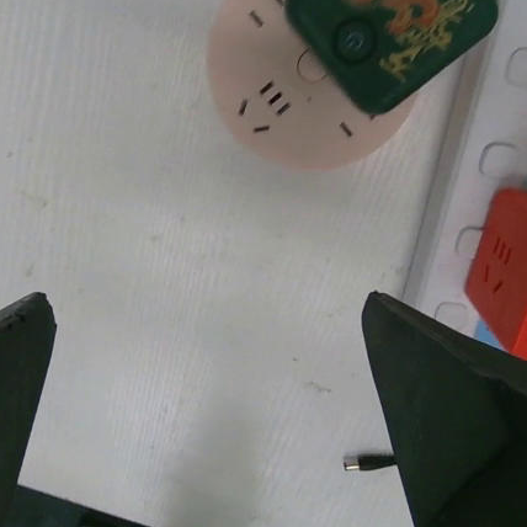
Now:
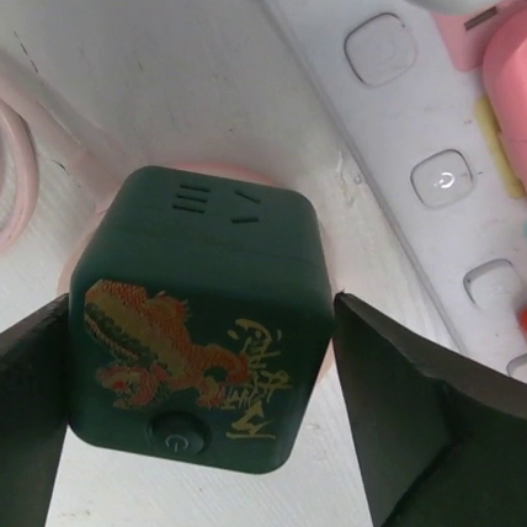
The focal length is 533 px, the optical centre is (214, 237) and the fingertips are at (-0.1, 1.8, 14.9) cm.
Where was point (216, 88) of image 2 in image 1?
out of view
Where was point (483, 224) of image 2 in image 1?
[524, 114]
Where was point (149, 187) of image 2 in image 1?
out of view
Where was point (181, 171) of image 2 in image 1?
out of view
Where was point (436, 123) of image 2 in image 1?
out of view
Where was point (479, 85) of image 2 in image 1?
out of view
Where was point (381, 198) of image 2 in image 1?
[489, 53]
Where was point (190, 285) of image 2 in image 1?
out of view
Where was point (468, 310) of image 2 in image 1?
[474, 168]
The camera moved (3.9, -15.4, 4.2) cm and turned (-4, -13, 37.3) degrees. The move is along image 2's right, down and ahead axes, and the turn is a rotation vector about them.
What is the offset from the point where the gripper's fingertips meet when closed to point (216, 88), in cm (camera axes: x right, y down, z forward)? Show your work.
In image 1: out of view, so can't triangulate
Depth ≈ 16.8 cm
Right of the camera = (x - centre x) × depth / focal length = (216 - 214) × 16.8 / 533 = 0.1 cm
Down from the camera = (y - centre y) × depth / focal length = (88 - 237) × 16.8 / 533 = -4.7 cm
From the fingertips = (right, down, depth) - fingertips = (0.1, -4.7, 16.8) - (-0.1, 1.8, 14.9) = (0.2, -6.5, 1.9) cm
Between the fingers? no
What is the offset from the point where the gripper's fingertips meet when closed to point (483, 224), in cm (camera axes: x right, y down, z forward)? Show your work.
In image 1: (524, 114)
Lens distortion: small
Corrected for the turn = (524, 114) rotated by (4, 13, -37.3) degrees = (529, -184)
Shift in y = -184 - 224 = -408 px
Pixels from centre = -184 - 237 = -421 px
Depth = (focal length × move down - pixels from centre × move ahead) / shift = (533 × (-15.4) - (-421) × 4.2) / (-408) = (-8208.2 - (-1768.2)) / (-408) = -6440 / (-408) = 15.8 cm
Right of the camera = (x - centre x) × depth / focal length = (483 - 214) × 15.8 / 533 = 8.0 cm
Down from the camera = (y - centre y) × depth / focal length = (224 - 237) × 15.8 / 533 = -0.4 cm
From the fingertips = (right, down, depth) - fingertips = (8.0, -0.4, 15.8) - (-0.1, 1.8, 14.9) = (8.1, -2.2, 0.9) cm
Between the fingers? no
